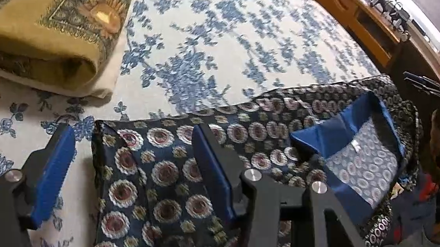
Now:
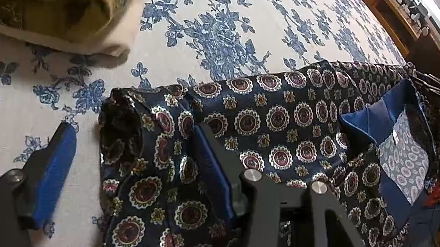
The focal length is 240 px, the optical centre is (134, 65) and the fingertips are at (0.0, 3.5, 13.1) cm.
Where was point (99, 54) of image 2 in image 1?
[89, 97]
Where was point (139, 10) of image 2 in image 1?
[119, 58]
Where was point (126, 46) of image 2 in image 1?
[109, 90]
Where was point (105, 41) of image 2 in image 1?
[93, 87]
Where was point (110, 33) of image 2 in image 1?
[97, 81]
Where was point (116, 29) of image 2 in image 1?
[101, 78]
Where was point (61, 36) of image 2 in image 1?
[61, 86]
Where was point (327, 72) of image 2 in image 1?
[275, 100]
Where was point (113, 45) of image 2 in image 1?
[99, 89]
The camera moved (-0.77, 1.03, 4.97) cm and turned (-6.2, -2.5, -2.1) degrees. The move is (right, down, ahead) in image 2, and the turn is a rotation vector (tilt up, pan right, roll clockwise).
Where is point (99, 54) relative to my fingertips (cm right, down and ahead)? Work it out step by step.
Match in image 1: (89, 97)
Lens distortion: too large to triangulate
Depth by eye ≈ 15.2 cm
Right of the camera = (x - centre x) × depth / focal length = (99 - 134) × 15.2 / 240 = -2.2 cm
Down from the camera = (y - centre y) × depth / focal length = (54 - 65) × 15.2 / 240 = -0.7 cm
From the fingertips = (right, down, depth) - fingertips = (-2.2, -0.7, 15.2) - (0.0, 3.5, 13.1) = (-2.2, -4.2, 2.1) cm
Between the fingers? no
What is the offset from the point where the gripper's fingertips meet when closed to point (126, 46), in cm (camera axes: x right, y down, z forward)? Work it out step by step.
Match in image 1: (109, 90)
Lens distortion: small
With the camera's turn undone = (109, 90) rotated by (6.2, 2.5, 2.1) degrees = (119, 63)
Parallax in y = 63 - 46 = 17 px
Pixels from centre = 63 - 65 = -2 px
Depth = (focal length × move down - pixels from centre × move ahead) / parallax = (240 × 1.03 - (-2) × 4.97) / 17 = (247.2 - (-9.94)) / 17 = 257.14 / 17 = 15.1 cm
Right of the camera = (x - centre x) × depth / focal length = (126 - 134) × 15.1 / 240 = -0.5 cm
Down from the camera = (y - centre y) × depth / focal length = (46 - 65) × 15.1 / 240 = -1.2 cm
From the fingertips = (right, down, depth) - fingertips = (-0.5, -1.2, 15.1) - (0.0, 3.5, 13.1) = (-0.5, -4.7, 2.0) cm
Between the fingers? no
